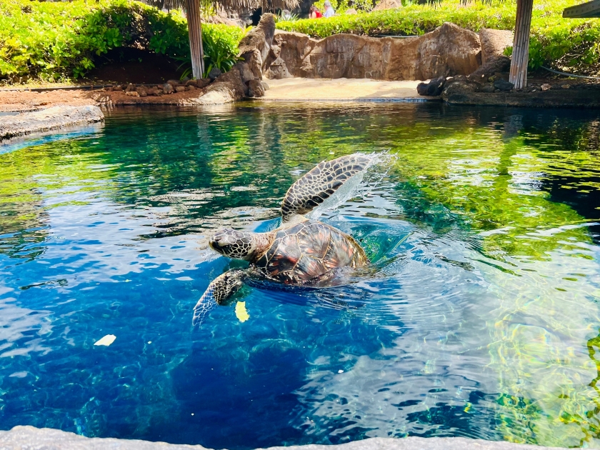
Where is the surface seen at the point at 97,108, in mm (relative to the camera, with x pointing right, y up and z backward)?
(-5655, 3242, -13047)

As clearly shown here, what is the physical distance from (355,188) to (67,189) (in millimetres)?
3960

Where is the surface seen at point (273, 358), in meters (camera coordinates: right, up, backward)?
(-0.16, -0.83, -2.89)

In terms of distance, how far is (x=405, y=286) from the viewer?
360cm

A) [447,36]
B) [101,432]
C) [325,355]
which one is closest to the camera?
[101,432]

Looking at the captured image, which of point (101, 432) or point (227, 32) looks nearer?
point (101, 432)

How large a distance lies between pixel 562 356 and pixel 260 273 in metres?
2.17

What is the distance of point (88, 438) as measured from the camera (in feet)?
6.14

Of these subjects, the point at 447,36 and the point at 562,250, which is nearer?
the point at 562,250

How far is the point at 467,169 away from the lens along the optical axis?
686cm

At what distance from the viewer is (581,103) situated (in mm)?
12797

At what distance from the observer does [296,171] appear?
22.8 feet

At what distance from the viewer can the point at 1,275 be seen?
390cm

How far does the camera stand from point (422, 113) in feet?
42.4

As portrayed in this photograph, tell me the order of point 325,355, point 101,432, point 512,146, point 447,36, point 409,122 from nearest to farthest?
point 101,432 → point 325,355 → point 512,146 → point 409,122 → point 447,36

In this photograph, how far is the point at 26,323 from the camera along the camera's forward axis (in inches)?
128

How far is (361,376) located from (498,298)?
52.2 inches

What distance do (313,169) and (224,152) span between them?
4.62 m

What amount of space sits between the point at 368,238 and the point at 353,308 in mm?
1399

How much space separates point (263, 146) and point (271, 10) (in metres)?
12.7

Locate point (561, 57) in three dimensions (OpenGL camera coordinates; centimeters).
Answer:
(813, 520, -1450)

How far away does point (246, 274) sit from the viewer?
148 inches

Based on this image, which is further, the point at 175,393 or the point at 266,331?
the point at 266,331
